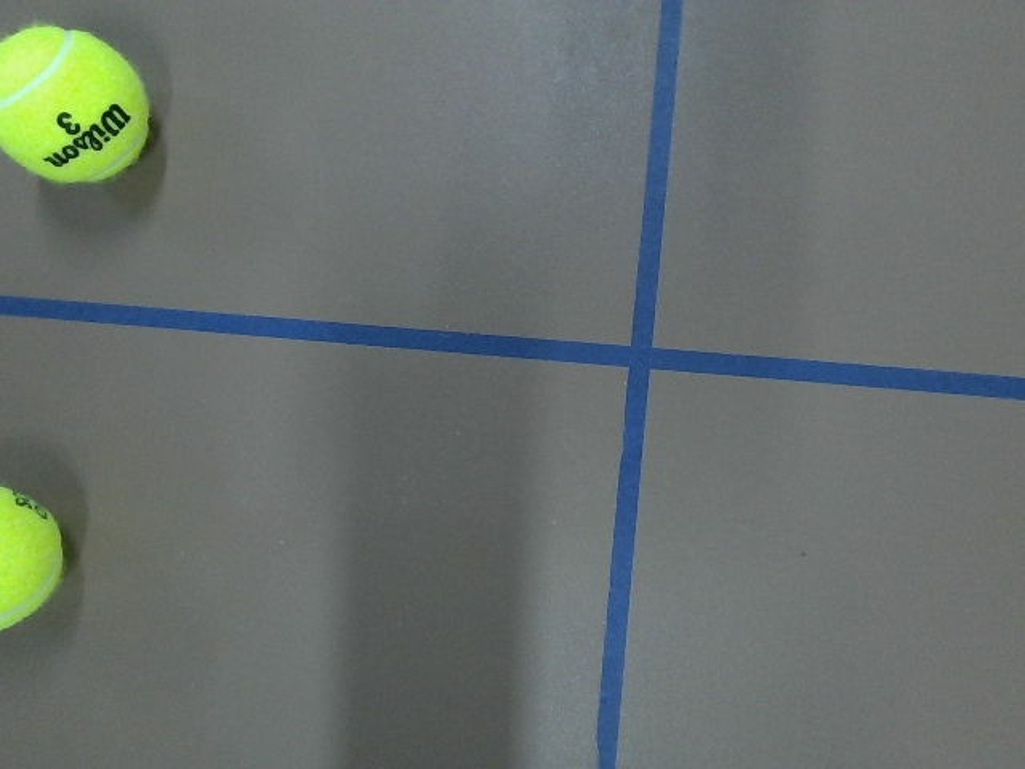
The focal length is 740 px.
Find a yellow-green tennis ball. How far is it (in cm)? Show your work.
Pixel: (72, 96)
Edges: (74, 31), (74, 181)
Size in the image = 181 - 31 = 150 px
Real size ≈ 6.5 cm
Depth = focal length * real size / size in the image = 740 * 6.5 / 150 = 32.1 cm
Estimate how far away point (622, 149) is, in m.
0.356
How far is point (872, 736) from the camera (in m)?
0.341
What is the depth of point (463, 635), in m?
0.358
